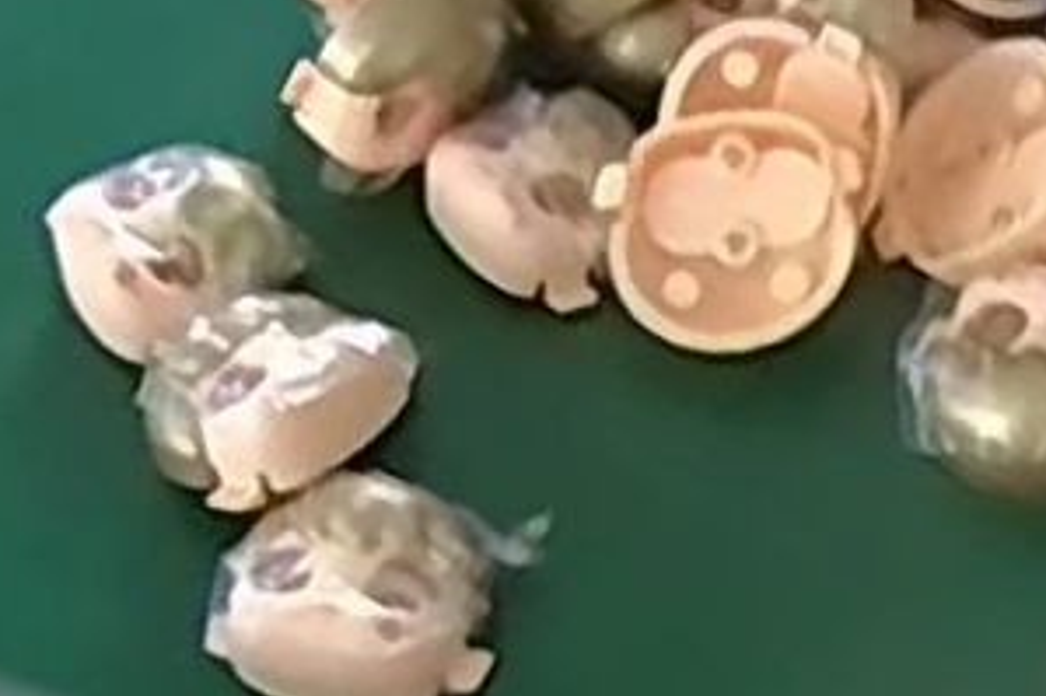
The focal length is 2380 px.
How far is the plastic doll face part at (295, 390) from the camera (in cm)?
45.9
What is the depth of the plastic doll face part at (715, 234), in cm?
47.5
